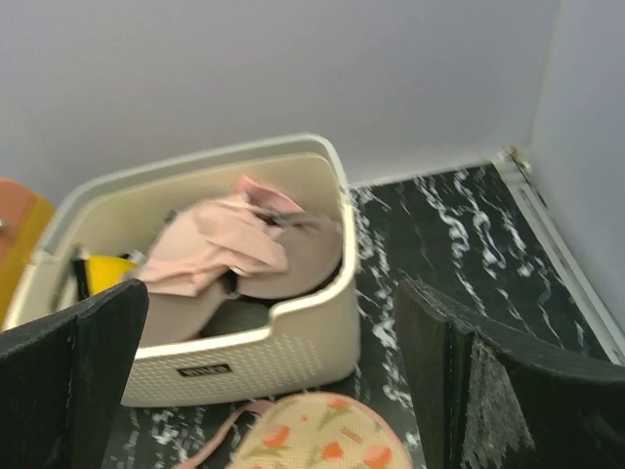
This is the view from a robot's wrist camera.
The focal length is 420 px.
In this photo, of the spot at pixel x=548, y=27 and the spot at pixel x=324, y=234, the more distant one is the spot at pixel x=548, y=27.
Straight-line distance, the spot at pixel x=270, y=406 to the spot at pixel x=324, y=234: 0.22 m.
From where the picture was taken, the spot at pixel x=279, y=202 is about 0.59 m away.
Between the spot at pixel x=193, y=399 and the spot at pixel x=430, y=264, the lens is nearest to the spot at pixel x=193, y=399.
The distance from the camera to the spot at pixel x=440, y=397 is 0.11 m.
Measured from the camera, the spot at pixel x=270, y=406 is 0.50 m away.
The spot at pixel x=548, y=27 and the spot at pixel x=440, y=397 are 0.65 m apart.
